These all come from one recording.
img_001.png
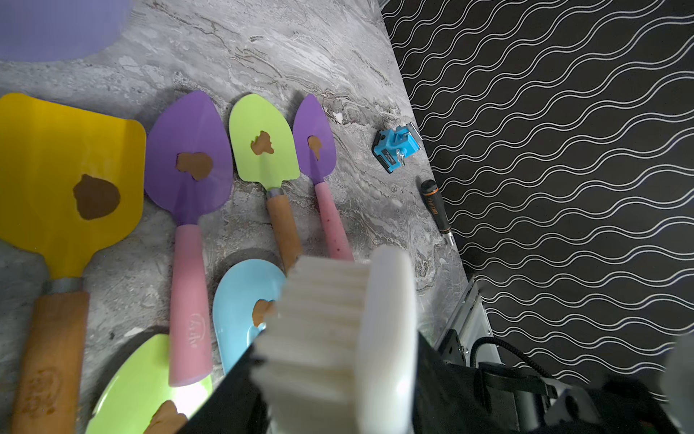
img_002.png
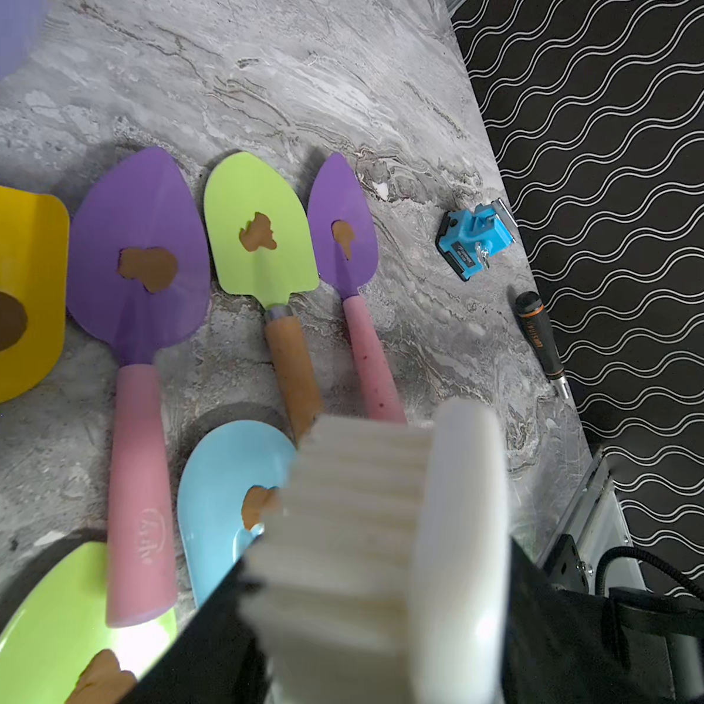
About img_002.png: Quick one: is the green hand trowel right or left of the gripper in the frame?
Left.
